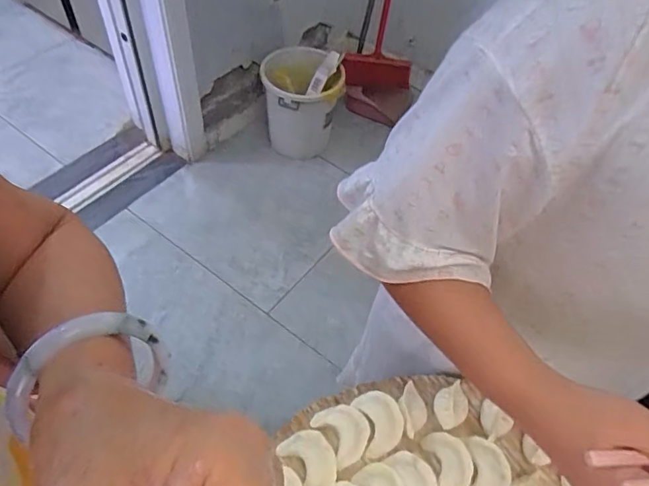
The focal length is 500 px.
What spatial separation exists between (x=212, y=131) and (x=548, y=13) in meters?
1.57

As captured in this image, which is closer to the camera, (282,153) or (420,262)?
(420,262)

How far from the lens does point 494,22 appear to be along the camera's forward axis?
295 mm

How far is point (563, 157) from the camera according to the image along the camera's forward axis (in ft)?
0.95

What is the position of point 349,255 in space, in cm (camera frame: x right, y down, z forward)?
(1.9, 1.0, 38.2)

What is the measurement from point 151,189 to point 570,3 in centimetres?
150.8

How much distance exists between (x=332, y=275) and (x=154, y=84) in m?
0.77

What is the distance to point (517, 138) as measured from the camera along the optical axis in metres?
0.29

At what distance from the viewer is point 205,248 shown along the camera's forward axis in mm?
1517

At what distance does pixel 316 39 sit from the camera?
2.00m

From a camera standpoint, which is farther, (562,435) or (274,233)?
(274,233)

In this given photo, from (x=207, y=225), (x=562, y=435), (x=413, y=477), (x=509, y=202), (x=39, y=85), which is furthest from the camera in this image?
(x=39, y=85)

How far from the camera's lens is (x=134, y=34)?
135.3 cm

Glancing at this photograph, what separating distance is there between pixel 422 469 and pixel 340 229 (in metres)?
0.26

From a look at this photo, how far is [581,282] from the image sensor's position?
14.28 inches

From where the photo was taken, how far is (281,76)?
1.63 metres

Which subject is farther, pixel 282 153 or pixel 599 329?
pixel 282 153

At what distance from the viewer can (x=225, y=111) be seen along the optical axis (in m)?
1.78

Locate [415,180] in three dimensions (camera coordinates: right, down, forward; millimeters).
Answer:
(62, -43, 342)

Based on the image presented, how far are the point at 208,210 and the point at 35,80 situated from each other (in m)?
1.00

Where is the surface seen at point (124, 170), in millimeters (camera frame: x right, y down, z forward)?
(-699, -253, 1747)

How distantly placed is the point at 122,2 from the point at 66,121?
719mm

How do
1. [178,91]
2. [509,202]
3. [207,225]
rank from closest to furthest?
[509,202], [178,91], [207,225]
